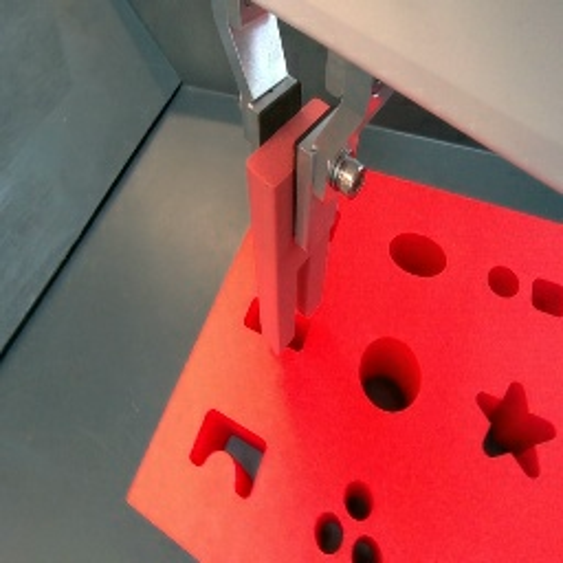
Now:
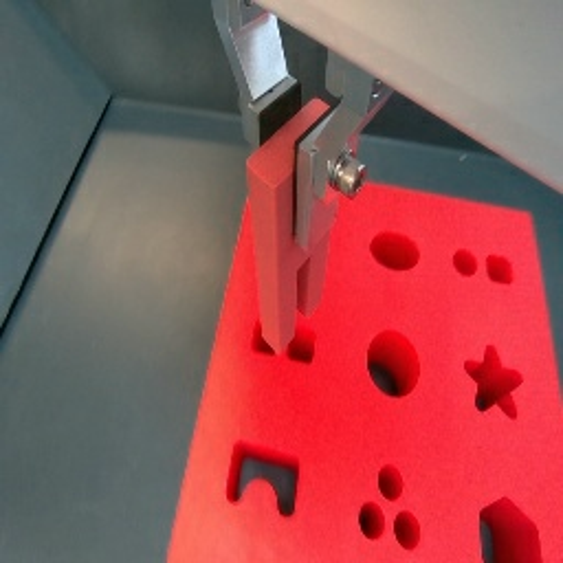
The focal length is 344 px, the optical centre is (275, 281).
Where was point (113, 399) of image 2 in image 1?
[130, 348]
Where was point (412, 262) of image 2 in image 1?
[436, 270]
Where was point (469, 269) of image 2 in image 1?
[507, 290]
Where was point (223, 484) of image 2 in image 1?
[189, 446]
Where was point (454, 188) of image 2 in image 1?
[521, 202]
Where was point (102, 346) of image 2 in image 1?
[131, 299]
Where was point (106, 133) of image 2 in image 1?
[173, 113]
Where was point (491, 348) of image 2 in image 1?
[518, 386]
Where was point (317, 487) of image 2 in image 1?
[279, 478]
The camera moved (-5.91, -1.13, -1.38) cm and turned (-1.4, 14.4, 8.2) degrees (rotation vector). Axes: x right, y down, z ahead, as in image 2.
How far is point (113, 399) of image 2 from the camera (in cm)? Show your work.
In image 1: (130, 348)
Lens distortion: small, but non-square pixels can throw off triangulation
Estimated depth ≈ 27.3 cm
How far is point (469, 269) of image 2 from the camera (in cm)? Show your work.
In image 1: (507, 290)
Lens distortion: small
With the camera's turn undone = (507, 290) rotated by (1.4, -14.4, -8.2) degrees = (396, 257)
Parallax in x = 396 - 469 = -73 px
Pixels from centre = 396 - 275 = 121 px
Depth = (focal length * move right - pixels from centre * move ahead) / parallax = (344 * (-5.91) - 121 * (-1.38)) / (-73) = (-2033.04 - (-166.98)) / (-73) = -1866.06 / (-73) = 25.6 cm
